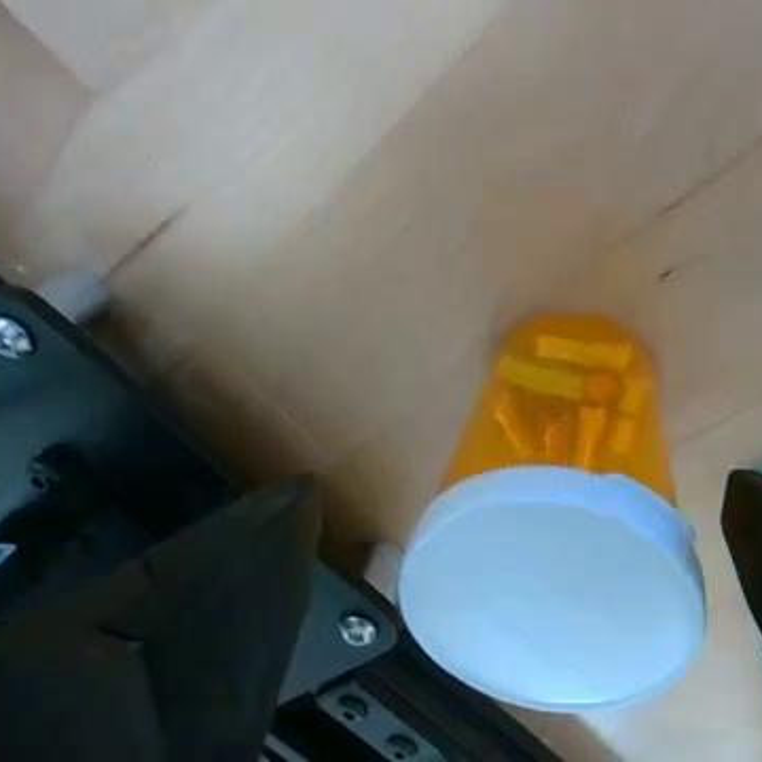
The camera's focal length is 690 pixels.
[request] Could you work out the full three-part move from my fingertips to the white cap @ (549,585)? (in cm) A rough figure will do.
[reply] 0 to the right; 1 down; 1 back
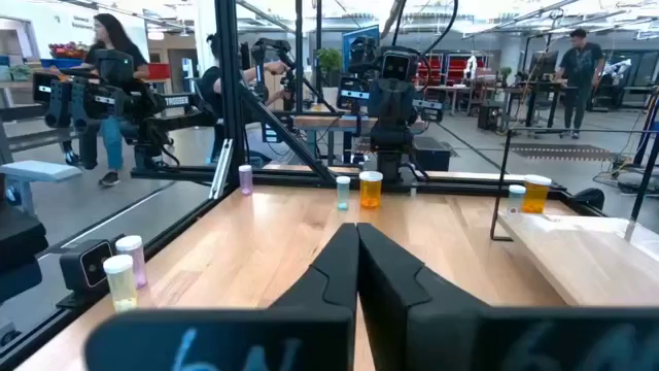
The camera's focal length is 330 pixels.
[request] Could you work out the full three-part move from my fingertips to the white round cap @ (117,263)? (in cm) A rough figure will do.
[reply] 24 to the left; 15 down; 20 forward
